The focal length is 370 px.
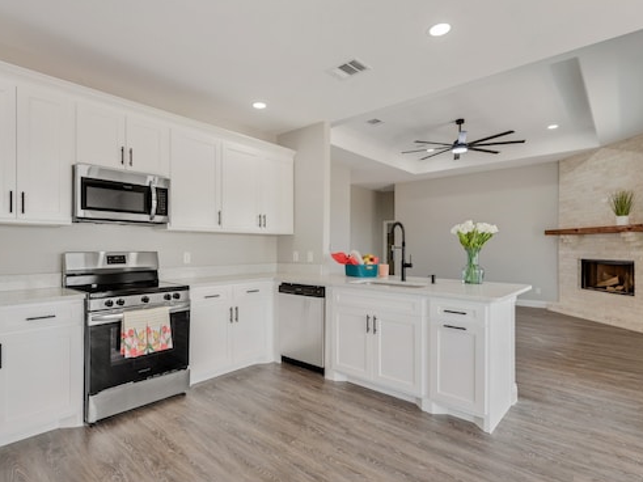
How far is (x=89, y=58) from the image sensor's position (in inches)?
111

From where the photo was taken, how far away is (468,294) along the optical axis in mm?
2724

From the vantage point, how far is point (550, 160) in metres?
7.29

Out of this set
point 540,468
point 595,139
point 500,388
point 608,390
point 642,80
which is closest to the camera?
point 540,468

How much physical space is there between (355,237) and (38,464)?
8.19 metres

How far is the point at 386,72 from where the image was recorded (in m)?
3.18

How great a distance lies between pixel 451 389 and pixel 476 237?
1.31 m

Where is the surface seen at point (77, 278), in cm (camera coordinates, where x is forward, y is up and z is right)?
(293, -31, -202)

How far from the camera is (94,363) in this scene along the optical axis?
2.50 m

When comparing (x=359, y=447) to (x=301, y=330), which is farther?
(x=301, y=330)

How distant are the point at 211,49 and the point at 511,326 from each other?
3.17 meters

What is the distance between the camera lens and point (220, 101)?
3711 mm

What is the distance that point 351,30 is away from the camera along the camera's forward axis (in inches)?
101

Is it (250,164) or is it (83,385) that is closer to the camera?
(83,385)

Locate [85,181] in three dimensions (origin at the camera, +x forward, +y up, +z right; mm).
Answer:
(2742, 457, -1816)

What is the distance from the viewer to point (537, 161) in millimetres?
7417

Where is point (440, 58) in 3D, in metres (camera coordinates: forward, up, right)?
(2.95, 1.41, 0.92)

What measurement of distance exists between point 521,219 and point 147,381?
7654mm

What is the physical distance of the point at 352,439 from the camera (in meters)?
2.42

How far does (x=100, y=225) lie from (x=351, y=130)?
4094 mm

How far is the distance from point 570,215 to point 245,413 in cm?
707

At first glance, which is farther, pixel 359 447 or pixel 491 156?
pixel 491 156

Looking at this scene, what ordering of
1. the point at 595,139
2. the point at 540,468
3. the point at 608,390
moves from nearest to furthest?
the point at 540,468
the point at 608,390
the point at 595,139
